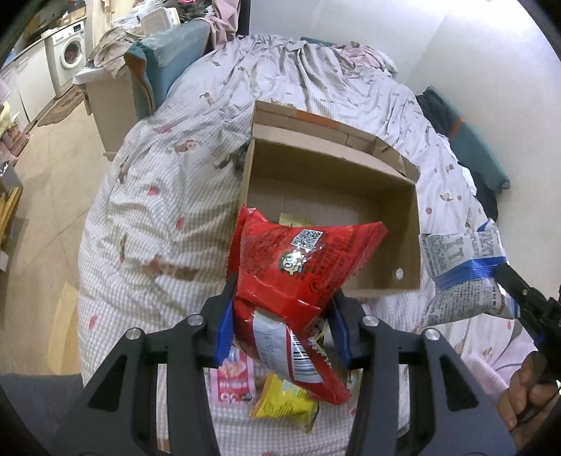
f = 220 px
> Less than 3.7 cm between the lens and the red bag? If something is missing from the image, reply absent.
Nope
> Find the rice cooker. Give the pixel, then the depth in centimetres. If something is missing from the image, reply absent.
absent
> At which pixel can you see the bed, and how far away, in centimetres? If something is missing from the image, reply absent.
[151, 196], 32.1 cm
